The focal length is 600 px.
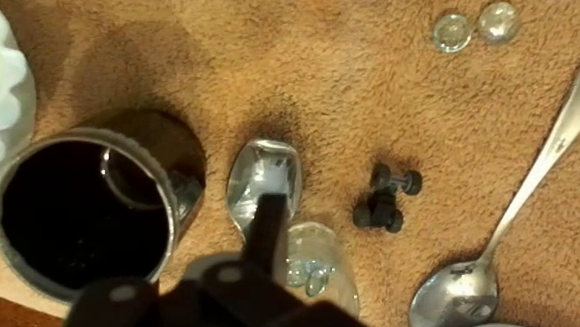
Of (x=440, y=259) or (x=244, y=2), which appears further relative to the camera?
(x=440, y=259)

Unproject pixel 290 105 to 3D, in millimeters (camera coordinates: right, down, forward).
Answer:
(1, -30, 311)

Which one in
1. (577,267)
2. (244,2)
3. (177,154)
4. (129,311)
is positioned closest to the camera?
(129,311)

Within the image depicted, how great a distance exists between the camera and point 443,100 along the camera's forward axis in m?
0.301

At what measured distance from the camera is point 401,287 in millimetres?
331

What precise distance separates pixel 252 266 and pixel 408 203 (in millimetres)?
212

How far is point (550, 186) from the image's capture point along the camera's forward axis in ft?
1.012

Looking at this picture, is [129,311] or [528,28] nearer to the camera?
[129,311]

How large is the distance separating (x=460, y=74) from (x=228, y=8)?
121 mm

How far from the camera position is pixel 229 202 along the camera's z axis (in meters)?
0.316

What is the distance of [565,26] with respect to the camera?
0.286 m

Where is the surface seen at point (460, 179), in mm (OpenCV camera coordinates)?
(91, 8, 313)

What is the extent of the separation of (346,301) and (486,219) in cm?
9.5

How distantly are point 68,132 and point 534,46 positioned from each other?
219mm

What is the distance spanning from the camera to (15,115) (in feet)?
0.857

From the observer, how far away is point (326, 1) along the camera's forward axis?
0.961 feet

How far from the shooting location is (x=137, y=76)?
31.0 centimetres

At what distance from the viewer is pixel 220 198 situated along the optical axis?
0.327 m

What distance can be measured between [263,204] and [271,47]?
0.169 metres

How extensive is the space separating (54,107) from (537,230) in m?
0.265

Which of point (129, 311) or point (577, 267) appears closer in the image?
point (129, 311)

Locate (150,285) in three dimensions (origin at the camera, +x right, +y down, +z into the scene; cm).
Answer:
(-2.5, 2.3, 11.2)

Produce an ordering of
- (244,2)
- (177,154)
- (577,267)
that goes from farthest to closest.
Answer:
(577,267), (244,2), (177,154)
